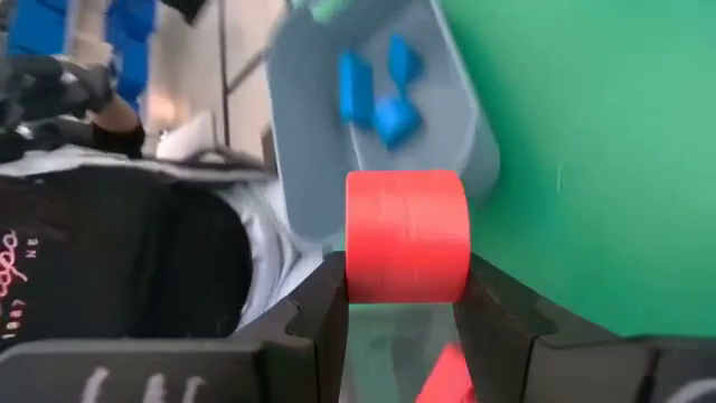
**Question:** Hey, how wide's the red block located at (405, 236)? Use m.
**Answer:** about 0.030 m

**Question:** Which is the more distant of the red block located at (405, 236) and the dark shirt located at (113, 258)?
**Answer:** the dark shirt

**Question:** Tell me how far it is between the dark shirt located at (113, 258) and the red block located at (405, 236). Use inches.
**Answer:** about 20.9 in

